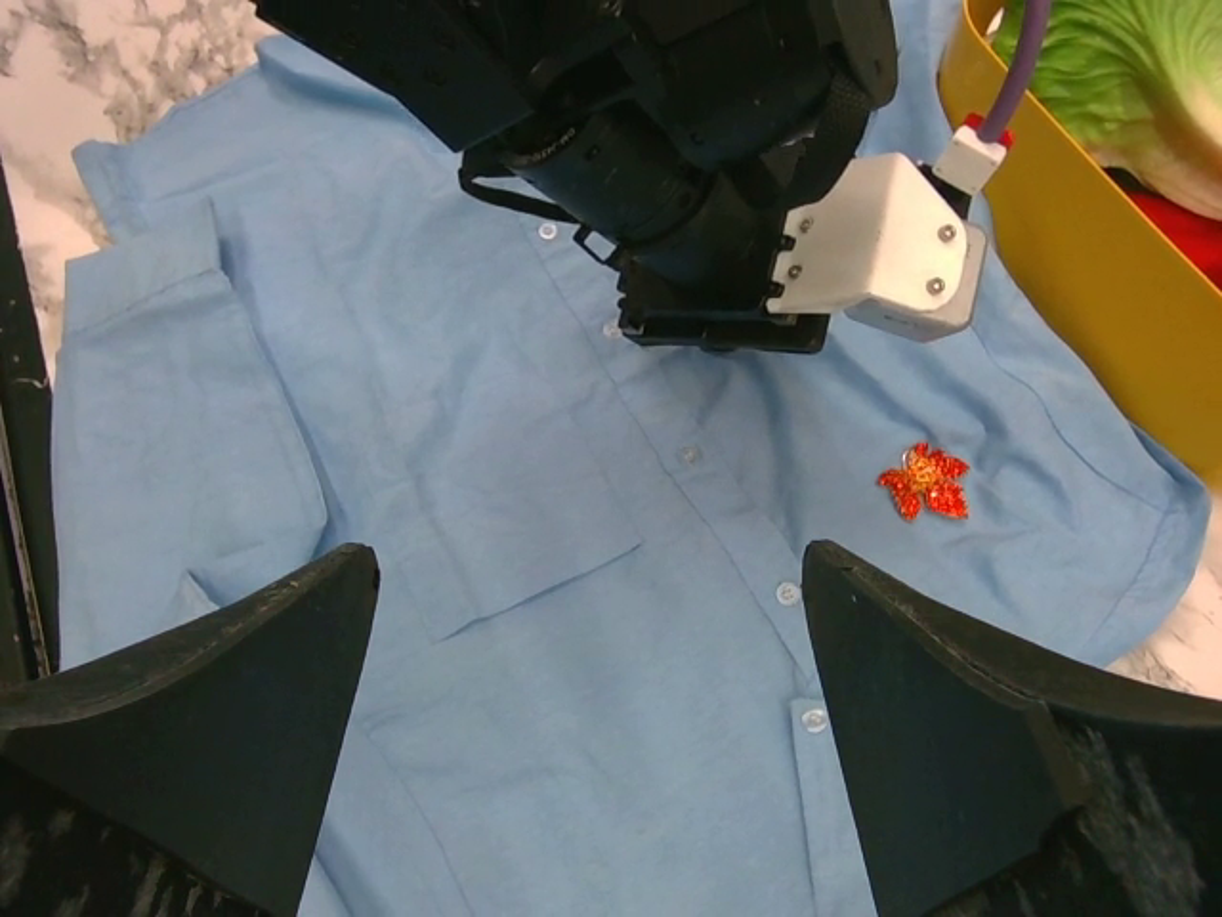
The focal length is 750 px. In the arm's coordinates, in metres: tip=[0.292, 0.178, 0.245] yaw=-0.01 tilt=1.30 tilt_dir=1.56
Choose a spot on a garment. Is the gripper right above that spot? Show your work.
Garment: pixel (325, 352)
Where the gripper would land: (591, 703)
Gap right in the picture ~ -0.152 m
Gap up in the picture ~ 0.190 m
Picture right, in the arm's axes = (cos(yaw), sin(yaw)) = (cos(-0.01), sin(-0.01)) = (1.000, -0.010)
Picture up, in the arm's axes = (-sin(yaw), cos(yaw)) = (0.010, 1.000)
Move = gap right * picture right + gap up * picture up = -0.152 * (1.000, -0.010) + 0.190 * (0.010, 1.000) = (-0.150, 0.192) m
Target = tip + move = (0.292, 0.178) + (-0.150, 0.192) = (0.142, 0.370) m
Length of the move = sqrt((-0.150)**2 + 0.192**2) = 0.244 m
Lined up (within 0.02 m)? 0.244 >= 0.02, so no
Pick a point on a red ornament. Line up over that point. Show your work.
Red ornament: pixel (927, 478)
Where the gripper would land: (591, 703)
Gap right in the picture ~ 0.177 m
Gap up in the picture ~ 0.113 m
Picture right, in the arm's axes = (cos(yaw), sin(yaw)) = (cos(-0.01), sin(-0.01)) = (1.000, -0.010)
Picture up, in the arm's axes = (-sin(yaw), cos(yaw)) = (0.010, 1.000)
Move = gap right * picture right + gap up * picture up = 0.177 * (1.000, -0.010) + 0.113 * (0.010, 1.000) = (0.178, 0.111) m
Target = tip + move = (0.292, 0.178) + (0.178, 0.111) = (0.470, 0.289) m
Length of the move = sqrt(0.178**2 + 0.111**2) = 0.210 m
Lined up already (within 0.02 m)? 0.210 >= 0.02, so no
